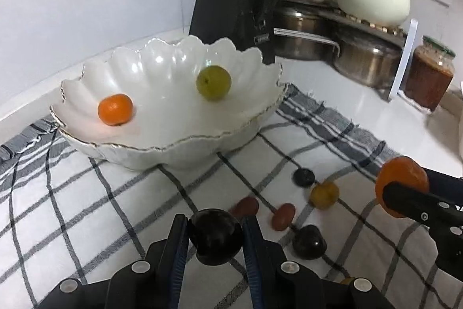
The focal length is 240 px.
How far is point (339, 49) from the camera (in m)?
0.415
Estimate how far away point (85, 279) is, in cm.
16.6
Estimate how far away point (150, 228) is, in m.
0.205
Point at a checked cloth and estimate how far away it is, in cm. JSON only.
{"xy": [19, 247], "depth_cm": 17.9}
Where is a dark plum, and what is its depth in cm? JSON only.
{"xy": [215, 238], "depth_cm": 11.0}
